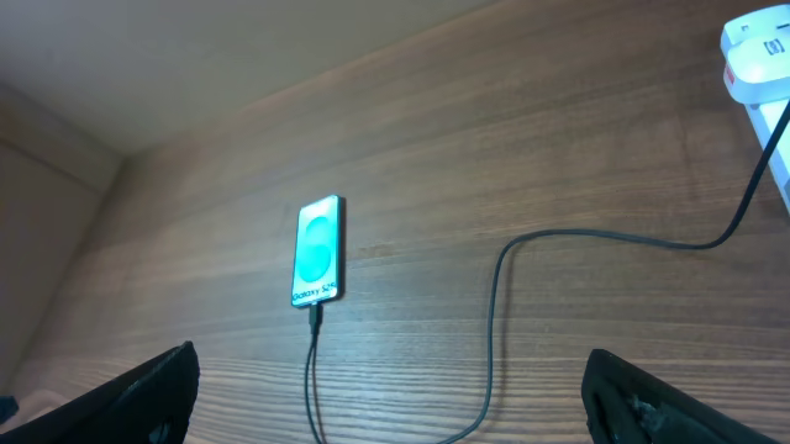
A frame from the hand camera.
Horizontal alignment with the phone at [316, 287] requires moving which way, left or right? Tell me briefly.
Left for the phone.

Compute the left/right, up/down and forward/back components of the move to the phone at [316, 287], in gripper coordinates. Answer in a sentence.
Go 0.090 m to the left, 0.198 m down and 0.326 m forward.

